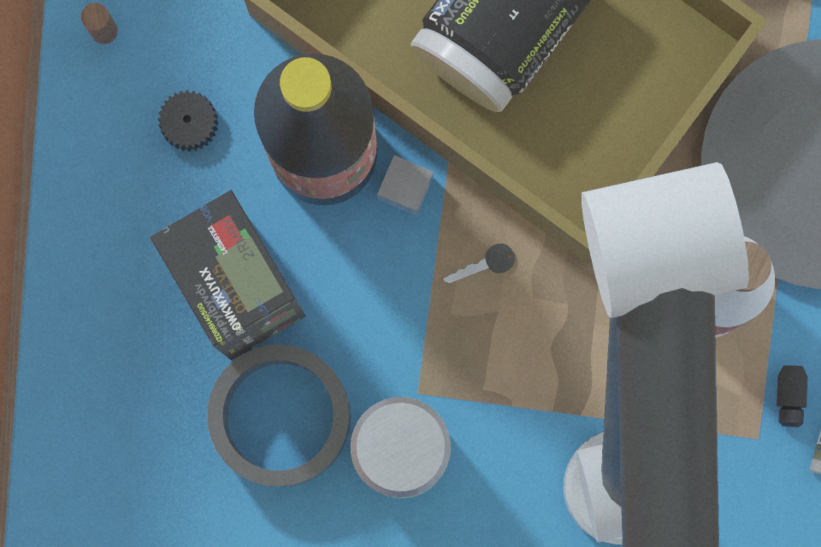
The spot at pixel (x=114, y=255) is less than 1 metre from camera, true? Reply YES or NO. NO
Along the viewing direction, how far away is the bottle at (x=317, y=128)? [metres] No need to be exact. about 1.6 metres
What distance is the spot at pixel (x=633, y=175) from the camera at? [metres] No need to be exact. about 1.8 metres
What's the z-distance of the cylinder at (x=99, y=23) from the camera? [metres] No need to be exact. about 1.8 metres
